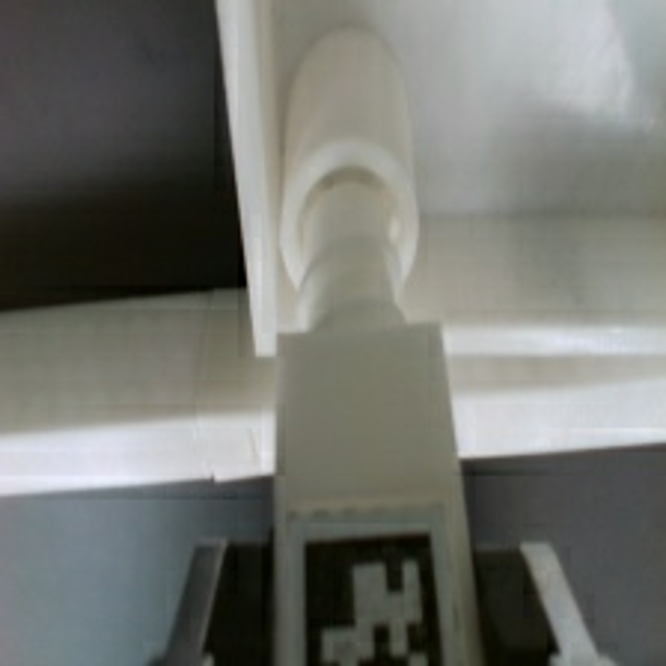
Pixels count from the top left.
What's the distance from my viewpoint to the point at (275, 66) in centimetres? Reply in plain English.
The depth is 12.0 cm.

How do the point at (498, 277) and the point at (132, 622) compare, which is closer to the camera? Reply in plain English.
Should be the point at (498, 277).

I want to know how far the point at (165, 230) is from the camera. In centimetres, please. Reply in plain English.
The camera is 15.0 cm from the point at (165, 230).

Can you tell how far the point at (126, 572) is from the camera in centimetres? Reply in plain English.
26.5 cm from the camera.

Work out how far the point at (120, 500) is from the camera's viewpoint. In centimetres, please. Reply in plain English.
That's 23.0 cm.

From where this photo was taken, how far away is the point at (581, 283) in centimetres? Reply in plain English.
It's roughly 14.4 cm from the lens.

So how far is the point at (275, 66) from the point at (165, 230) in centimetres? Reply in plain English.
5.4 cm or so.

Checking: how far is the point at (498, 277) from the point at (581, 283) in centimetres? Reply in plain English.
Just about 2.4 cm.

